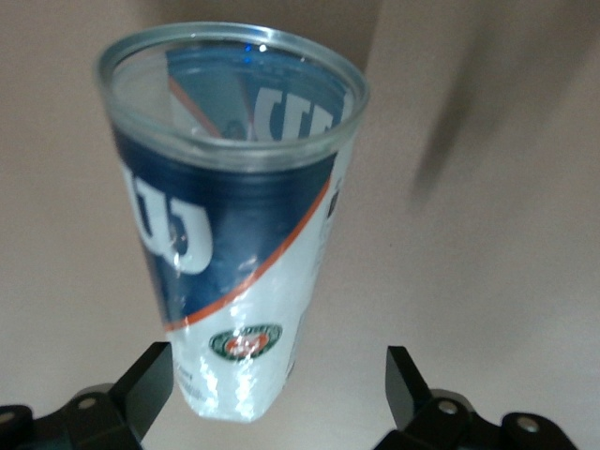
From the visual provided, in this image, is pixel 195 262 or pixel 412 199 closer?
pixel 195 262

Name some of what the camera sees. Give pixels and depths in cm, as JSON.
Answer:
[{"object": "can", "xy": [235, 244], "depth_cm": 9.9}]

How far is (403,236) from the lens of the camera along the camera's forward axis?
0.640 feet

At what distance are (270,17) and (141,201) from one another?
0.254ft

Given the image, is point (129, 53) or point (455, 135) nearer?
point (129, 53)

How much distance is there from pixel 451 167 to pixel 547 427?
10.4 cm

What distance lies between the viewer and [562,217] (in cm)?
17.7

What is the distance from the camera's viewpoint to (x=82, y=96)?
0.151m

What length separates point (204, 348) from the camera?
14.6 cm

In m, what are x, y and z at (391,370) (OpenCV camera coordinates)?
(0.034, 0.055, 0.141)

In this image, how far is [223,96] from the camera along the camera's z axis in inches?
5.11

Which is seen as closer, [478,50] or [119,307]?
[478,50]

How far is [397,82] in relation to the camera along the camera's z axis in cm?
13.7

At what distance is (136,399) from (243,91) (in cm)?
11.2

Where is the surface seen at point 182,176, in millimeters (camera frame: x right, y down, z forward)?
(-28, -12, 84)

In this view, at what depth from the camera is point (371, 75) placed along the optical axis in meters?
0.136

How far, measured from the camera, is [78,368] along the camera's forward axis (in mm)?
367

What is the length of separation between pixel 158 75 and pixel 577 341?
1.004 feet
